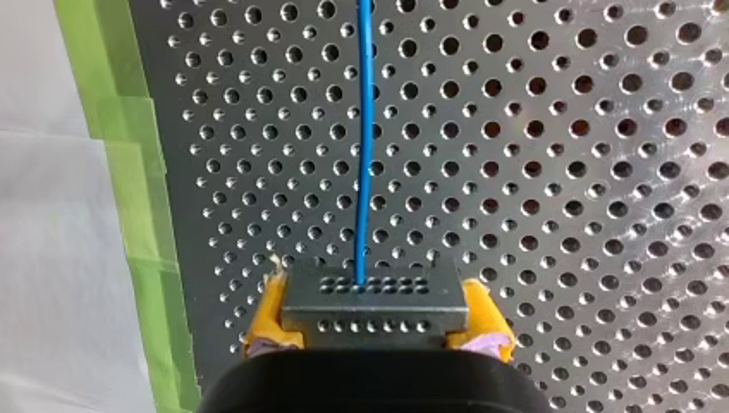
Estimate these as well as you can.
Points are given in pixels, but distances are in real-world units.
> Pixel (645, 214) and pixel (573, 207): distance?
Roughly 3.3 centimeters.
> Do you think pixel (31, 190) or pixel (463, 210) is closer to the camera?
Pixel (463, 210).
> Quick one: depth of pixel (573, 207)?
Roughly 26.4 centimeters.
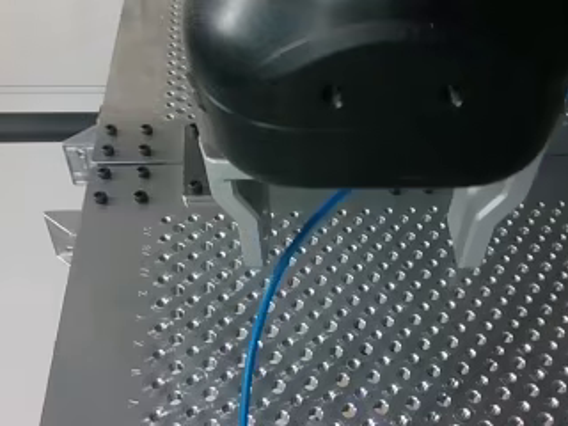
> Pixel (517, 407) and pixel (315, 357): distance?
Roughly 12.9 centimeters.
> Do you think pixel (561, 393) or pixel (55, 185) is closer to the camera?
Pixel (561, 393).
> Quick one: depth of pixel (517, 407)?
Roughly 32.2 centimeters.
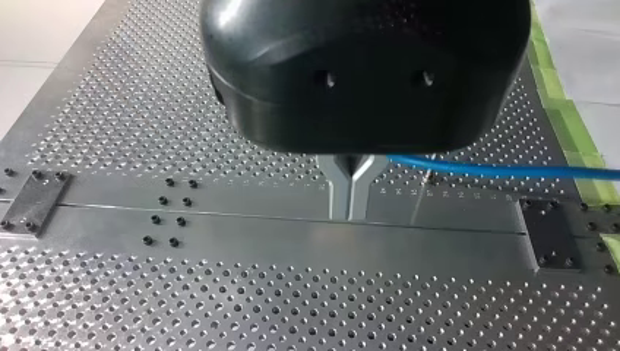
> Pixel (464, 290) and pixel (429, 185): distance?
Roughly 15.1 centimeters.
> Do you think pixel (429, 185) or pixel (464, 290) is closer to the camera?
Pixel (464, 290).
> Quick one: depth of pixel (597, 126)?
Roughly 66.3 centimeters.
